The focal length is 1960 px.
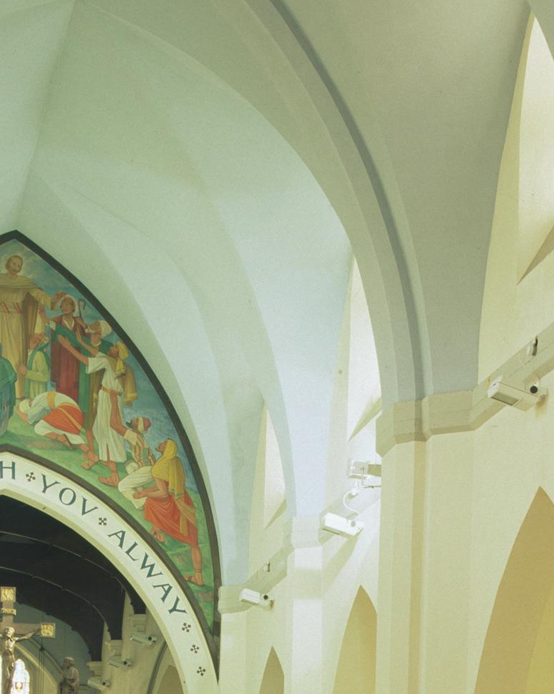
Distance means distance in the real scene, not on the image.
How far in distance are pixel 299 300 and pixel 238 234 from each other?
0.86 m

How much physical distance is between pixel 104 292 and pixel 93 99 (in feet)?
13.3

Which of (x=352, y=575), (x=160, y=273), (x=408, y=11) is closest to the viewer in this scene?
(x=408, y=11)

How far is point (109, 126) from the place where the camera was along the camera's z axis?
63.4 feet

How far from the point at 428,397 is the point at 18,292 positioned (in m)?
9.66

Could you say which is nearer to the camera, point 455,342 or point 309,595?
point 455,342

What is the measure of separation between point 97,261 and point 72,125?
8.61 feet

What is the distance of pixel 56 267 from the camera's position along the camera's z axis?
22.9m

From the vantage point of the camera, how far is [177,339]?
21903 millimetres

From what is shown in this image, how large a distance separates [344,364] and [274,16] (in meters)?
5.21

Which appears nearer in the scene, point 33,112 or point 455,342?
point 455,342

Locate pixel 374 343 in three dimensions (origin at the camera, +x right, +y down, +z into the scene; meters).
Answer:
(0.83, -0.03, 16.57)

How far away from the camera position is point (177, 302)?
21.5 m

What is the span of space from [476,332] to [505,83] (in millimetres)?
1774

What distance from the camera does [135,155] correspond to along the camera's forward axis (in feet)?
63.9

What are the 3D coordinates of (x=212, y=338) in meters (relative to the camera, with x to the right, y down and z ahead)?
(-0.69, -0.09, 21.20)

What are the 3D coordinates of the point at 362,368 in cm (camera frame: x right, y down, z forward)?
(80, 20, 1831)

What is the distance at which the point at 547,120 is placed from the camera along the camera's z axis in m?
13.7

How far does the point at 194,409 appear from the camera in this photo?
22.3 m

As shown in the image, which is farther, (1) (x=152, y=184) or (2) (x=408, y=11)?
(1) (x=152, y=184)

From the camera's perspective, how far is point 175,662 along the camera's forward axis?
2388 centimetres

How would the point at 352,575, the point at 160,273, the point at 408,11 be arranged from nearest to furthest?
the point at 408,11, the point at 352,575, the point at 160,273

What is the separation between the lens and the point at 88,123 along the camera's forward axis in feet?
64.0
